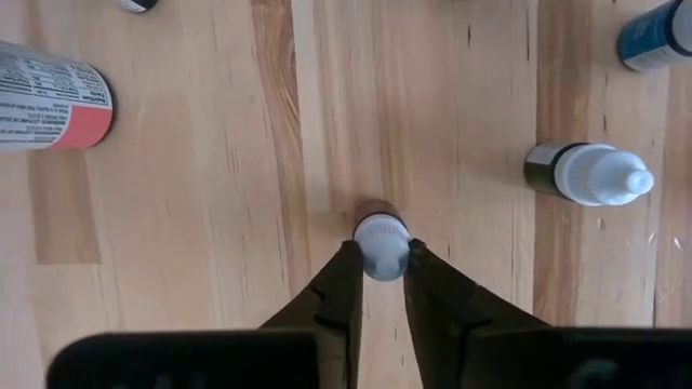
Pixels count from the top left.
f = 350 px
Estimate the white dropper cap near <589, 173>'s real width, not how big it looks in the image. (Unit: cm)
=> Best guess: 1.6 cm.
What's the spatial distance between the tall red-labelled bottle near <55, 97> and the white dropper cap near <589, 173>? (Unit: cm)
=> I get 16.4 cm.
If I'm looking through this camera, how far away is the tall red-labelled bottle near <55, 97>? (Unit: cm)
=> It's about 11.3 cm away.
